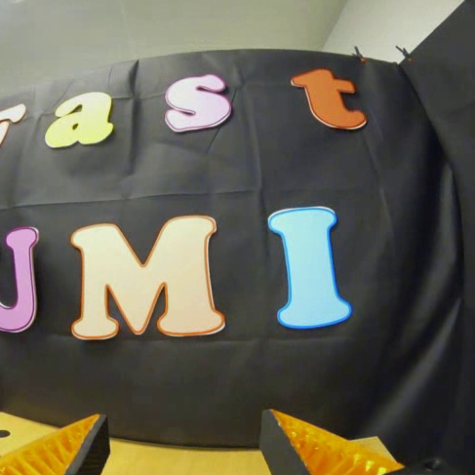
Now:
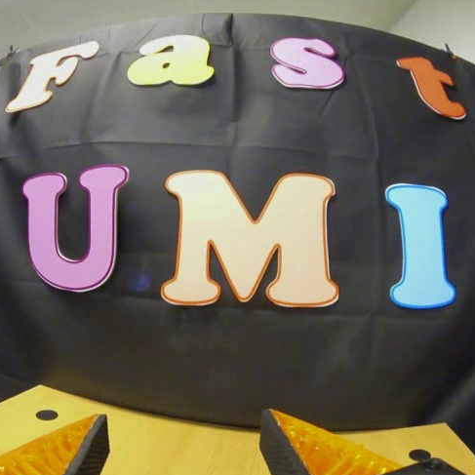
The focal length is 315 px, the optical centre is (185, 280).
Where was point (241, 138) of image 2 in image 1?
[134, 189]
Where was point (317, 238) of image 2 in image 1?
[200, 273]
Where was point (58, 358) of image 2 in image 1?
[9, 388]
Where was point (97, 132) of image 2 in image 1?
[20, 196]
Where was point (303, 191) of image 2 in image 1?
[186, 232]
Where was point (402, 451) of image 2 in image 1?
hidden
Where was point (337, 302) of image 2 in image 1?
[225, 329]
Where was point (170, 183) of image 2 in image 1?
[74, 239]
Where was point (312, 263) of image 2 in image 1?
[196, 296]
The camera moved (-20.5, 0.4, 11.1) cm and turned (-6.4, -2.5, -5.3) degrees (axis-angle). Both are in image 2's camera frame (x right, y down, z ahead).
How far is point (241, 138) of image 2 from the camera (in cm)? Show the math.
In image 1: (134, 189)
Lens distortion: too large to triangulate
Estimated depth ≈ 65.3 cm
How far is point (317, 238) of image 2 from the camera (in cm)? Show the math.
In image 1: (200, 273)
Lens distortion: too large to triangulate
Estimated depth ≈ 61.9 cm
